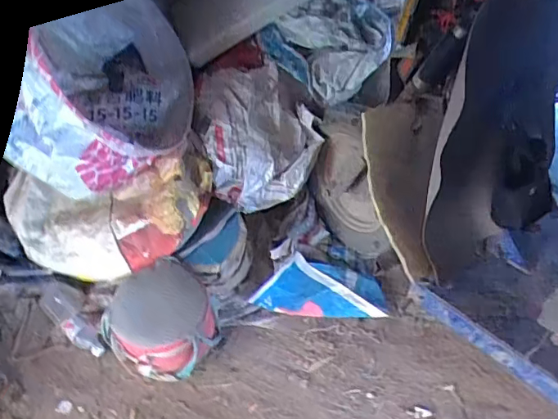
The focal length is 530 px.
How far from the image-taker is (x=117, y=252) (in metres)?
1.40

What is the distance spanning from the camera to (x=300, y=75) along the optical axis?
1608 mm

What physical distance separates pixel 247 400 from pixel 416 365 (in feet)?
1.57

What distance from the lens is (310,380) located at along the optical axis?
142.9cm

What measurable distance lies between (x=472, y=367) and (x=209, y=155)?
95.3 centimetres

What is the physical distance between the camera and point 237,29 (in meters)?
2.02

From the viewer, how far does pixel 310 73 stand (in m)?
1.59

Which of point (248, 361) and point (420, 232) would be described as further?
point (248, 361)

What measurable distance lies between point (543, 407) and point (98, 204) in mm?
1326

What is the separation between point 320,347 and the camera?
149.6 cm

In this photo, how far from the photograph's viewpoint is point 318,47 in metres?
1.52

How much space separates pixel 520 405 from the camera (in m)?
1.41

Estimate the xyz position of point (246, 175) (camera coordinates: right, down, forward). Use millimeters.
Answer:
(-94, -98, 1546)

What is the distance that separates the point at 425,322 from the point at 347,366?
27.5 centimetres

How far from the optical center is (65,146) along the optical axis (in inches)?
51.01

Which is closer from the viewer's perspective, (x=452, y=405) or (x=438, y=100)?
(x=438, y=100)

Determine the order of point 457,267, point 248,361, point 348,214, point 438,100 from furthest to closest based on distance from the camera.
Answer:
point 348,214 > point 248,361 > point 457,267 > point 438,100

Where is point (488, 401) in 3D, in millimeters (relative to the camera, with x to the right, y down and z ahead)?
(557, 509, 1418)

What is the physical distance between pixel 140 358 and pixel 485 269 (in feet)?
2.89

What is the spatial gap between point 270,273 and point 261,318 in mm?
135

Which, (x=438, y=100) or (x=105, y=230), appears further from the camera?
(x=105, y=230)

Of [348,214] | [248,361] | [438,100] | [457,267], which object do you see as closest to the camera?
[438,100]

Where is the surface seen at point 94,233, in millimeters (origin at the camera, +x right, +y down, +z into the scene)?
(-482, 63, 1396)
